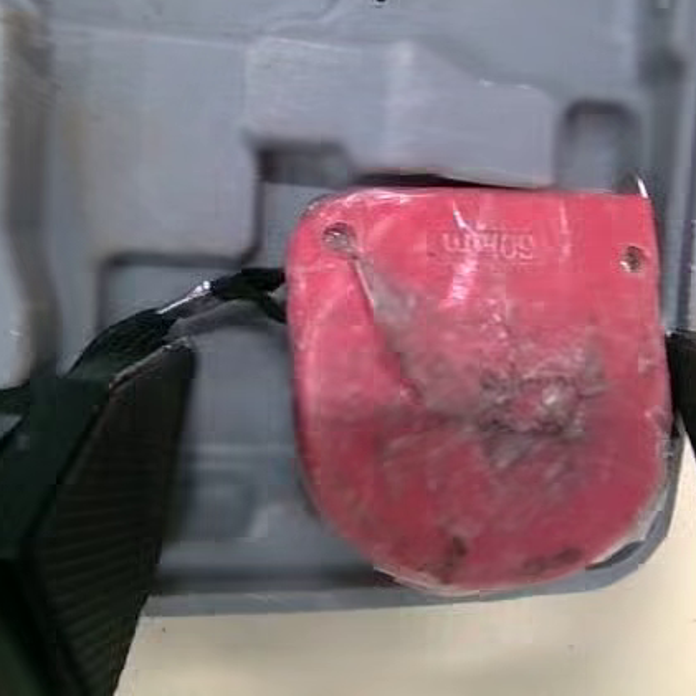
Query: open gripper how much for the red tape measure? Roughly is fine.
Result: 5 cm
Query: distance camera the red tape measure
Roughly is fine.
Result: 9 cm
